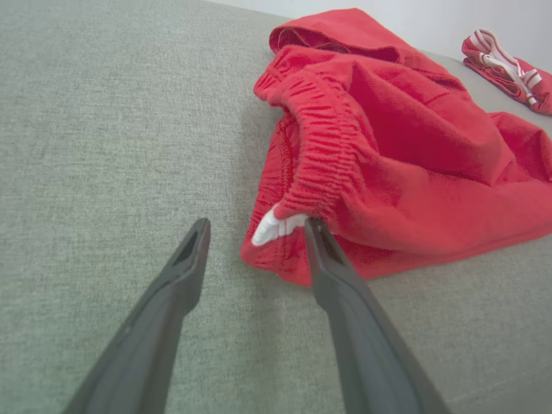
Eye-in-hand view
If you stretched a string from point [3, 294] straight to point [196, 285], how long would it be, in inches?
My estimate is 3.1 inches.

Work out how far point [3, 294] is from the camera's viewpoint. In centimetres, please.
Approximately 9.3 centimetres.

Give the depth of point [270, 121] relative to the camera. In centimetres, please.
18.8 centimetres or so.

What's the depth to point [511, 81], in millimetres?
Looks like 418 millimetres.

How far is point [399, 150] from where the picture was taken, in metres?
0.164 metres.

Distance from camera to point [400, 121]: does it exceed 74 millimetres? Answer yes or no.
yes

